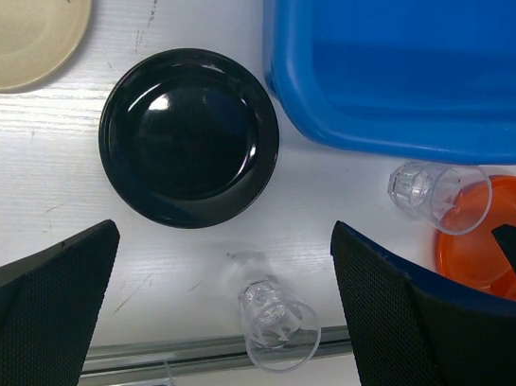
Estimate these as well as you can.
Question: I need to line up with the orange plate at pixel (471, 259). How far sideways? Roughly is fine.
Answer: Roughly 264 millimetres right.

Question: How far apart are the jaw tips and the black plate at pixel (190, 136)? Roughly is fine.
Answer: 184 millimetres in a straight line.

Question: How far away along the pointing direction is the cream plate at pixel (13, 11) from the gripper fingertips? Roughly is fine.
Answer: About 195 millimetres along the axis.

Question: Along the direction of approach, how far does the orange plate at pixel (471, 259) lie ahead of the tips? Roughly is fine.
Answer: Still 115 millimetres.

